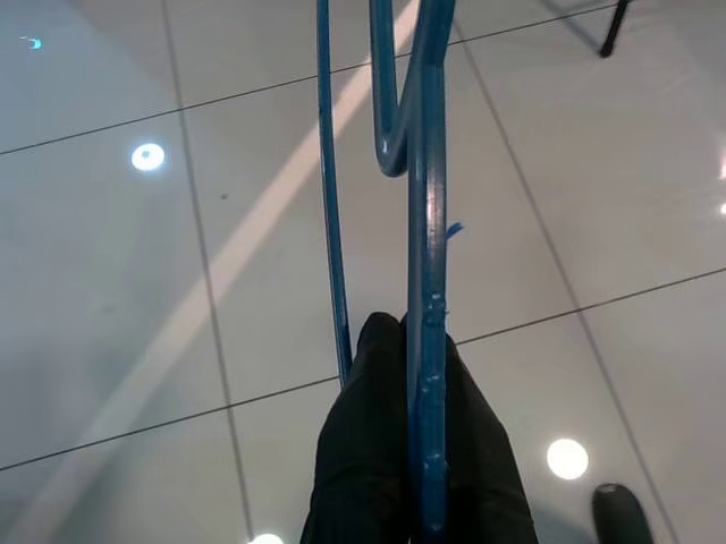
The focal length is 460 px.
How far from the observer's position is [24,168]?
30.84 inches

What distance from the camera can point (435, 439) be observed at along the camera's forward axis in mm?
61

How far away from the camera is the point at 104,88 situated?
32.01 inches

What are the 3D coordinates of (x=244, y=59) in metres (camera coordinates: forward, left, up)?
(0.821, 0.223, 0.385)

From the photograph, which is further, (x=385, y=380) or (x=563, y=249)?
(x=563, y=249)

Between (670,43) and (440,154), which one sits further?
(670,43)

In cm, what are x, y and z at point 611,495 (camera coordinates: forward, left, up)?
(58.7, -31.3, -28.7)

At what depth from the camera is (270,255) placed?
0.720 m

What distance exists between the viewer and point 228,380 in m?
0.665

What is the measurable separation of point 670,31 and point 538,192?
1.470 feet

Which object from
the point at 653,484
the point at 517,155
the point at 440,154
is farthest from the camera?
the point at 517,155

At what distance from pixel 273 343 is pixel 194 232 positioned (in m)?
0.227

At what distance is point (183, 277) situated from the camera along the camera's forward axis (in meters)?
0.715

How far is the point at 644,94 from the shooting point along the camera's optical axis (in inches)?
32.33

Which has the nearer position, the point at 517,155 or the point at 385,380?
the point at 385,380

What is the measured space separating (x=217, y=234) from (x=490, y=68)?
22.07 inches

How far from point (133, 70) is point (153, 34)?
0.274ft

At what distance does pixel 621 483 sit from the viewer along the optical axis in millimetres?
604

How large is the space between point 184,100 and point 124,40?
18.4cm

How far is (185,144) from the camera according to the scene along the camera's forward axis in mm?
778

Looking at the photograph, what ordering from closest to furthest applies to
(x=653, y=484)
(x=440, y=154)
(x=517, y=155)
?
1. (x=440, y=154)
2. (x=653, y=484)
3. (x=517, y=155)

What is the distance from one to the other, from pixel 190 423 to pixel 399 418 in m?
0.666

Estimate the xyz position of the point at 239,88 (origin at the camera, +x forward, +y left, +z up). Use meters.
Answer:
(0.804, 0.226, 0.324)
